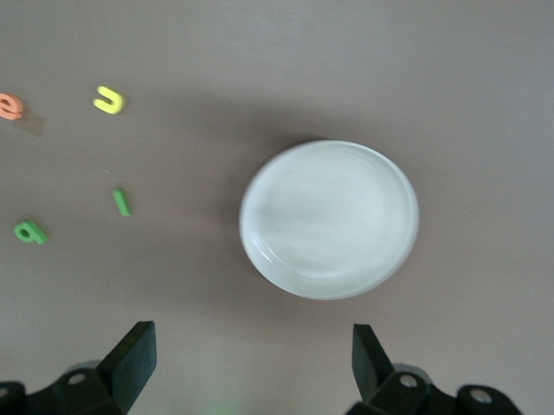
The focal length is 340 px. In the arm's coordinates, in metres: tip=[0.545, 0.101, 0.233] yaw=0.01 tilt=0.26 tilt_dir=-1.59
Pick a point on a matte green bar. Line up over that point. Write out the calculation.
Matte green bar: pixel (122, 202)
Going straight down, the gripper lands at: (269, 186)
Offset right in the picture ≈ -0.173 m
Offset up in the picture ≈ -0.021 m
Picture right, in the arm's axes = (cos(yaw), sin(yaw)) = (cos(0.01), sin(0.01)) = (1.000, 0.010)
Picture up, in the arm's axes = (-sin(yaw), cos(yaw)) = (-0.010, 1.000)
Move = offset right * picture right + offset up * picture up = -0.173 * (1.000, 0.010) + (-0.021) * (-0.010, 1.000) = (-0.173, -0.023) m
Goal = tip + move = (0.545, 0.101) + (-0.173, -0.023) = (0.372, 0.078) m
Length of the move = sqrt((-0.173)^2 + (-0.023)^2) = 0.175 m
Lined up already (within 0.02 m)? 0.175 >= 0.02, so no
